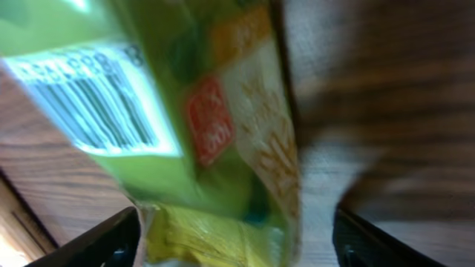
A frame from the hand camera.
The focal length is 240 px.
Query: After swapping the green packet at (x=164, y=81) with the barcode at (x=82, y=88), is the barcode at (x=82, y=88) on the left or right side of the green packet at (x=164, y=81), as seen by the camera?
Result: Right.
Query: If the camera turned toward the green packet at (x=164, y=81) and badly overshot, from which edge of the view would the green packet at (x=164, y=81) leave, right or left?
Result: Right.
